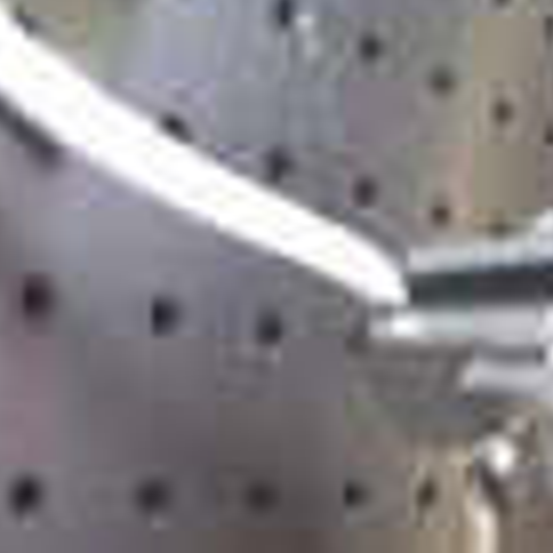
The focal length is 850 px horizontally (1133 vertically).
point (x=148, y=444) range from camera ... 5.8 inches
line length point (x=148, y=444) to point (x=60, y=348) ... 0.9 inches
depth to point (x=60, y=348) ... 5.4 inches
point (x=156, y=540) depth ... 5.9 inches
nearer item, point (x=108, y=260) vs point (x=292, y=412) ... point (x=108, y=260)
